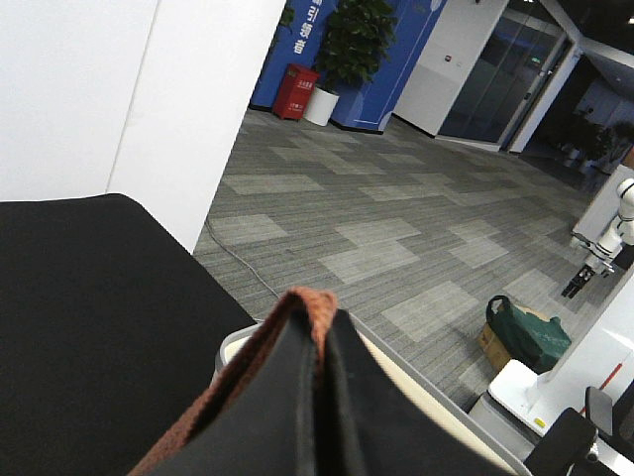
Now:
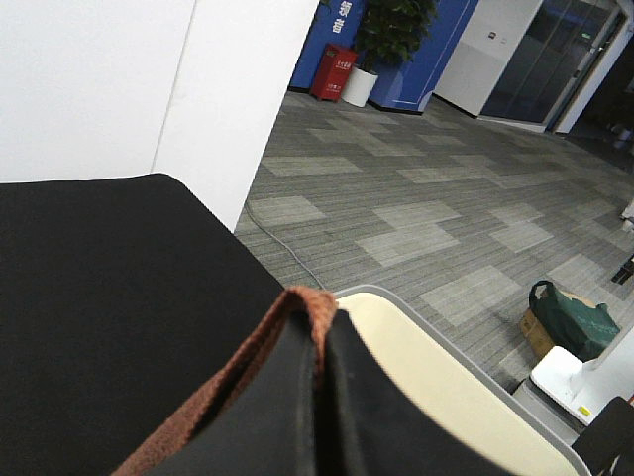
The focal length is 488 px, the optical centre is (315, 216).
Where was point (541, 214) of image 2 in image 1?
[497, 231]
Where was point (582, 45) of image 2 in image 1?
[533, 69]
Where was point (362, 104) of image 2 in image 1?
[323, 123]
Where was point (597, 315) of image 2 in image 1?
[551, 328]
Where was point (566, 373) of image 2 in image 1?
[522, 386]
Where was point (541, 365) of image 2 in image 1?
[498, 378]
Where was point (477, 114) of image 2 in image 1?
[435, 134]
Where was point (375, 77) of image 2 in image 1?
[337, 97]
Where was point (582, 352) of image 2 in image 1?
[537, 365]
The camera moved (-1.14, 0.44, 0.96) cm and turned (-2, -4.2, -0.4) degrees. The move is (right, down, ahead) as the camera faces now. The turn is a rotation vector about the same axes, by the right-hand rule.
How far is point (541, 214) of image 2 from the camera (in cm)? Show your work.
Same point in image 1: (497, 231)
Lens distortion: small
Without the rotation = (497, 231) rotated by (2, 4.2, 0.4) degrees = (539, 216)
Parallax in x = 539 - 541 = -2 px, too small to triangulate
Depth by eye: about 444.7 cm
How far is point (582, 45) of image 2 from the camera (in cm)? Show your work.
Same point in image 1: (533, 69)
Lens distortion: small
Without the rotation = (533, 69) rotated by (2, 4.2, 0.4) degrees = (581, 46)
Parallax in x = 581 - 582 = -1 px, too small to triangulate
Depth by eye: about 706.5 cm
